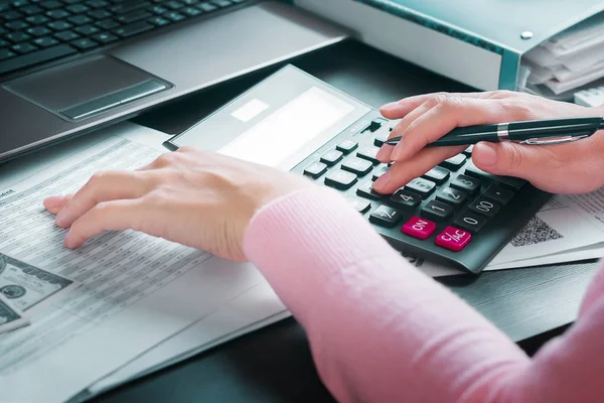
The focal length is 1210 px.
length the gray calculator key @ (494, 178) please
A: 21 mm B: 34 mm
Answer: B: 34 mm
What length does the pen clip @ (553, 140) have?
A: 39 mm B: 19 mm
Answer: A: 39 mm
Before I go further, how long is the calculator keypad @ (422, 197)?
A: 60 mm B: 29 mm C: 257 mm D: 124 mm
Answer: D: 124 mm
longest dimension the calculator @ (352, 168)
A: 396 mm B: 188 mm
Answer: B: 188 mm
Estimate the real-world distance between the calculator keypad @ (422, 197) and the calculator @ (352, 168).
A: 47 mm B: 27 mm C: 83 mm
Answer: A: 47 mm
